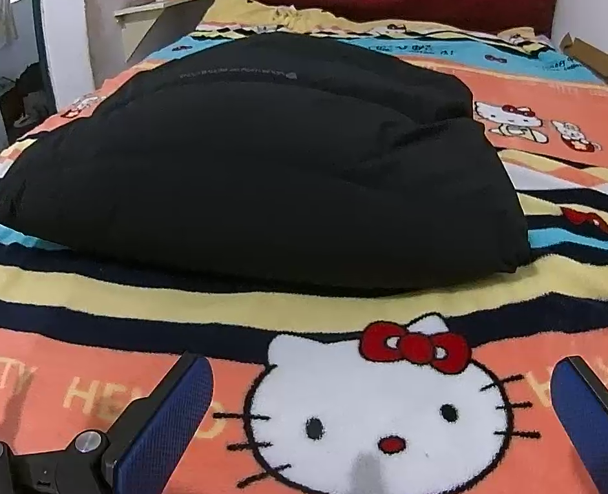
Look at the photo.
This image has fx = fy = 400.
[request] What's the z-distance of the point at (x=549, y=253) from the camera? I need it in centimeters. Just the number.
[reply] 30.9
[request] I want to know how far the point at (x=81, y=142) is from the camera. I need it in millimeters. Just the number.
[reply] 319
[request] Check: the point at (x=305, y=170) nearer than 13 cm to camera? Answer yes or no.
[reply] No
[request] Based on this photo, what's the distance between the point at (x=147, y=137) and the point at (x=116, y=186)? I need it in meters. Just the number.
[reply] 0.046
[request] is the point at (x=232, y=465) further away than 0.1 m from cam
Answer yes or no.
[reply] Yes
